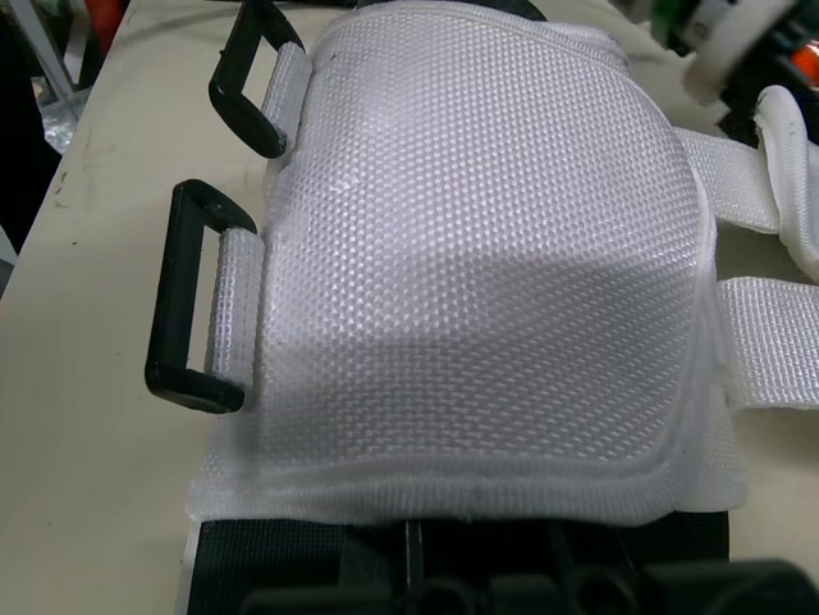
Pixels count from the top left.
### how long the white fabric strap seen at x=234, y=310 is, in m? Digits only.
0.023

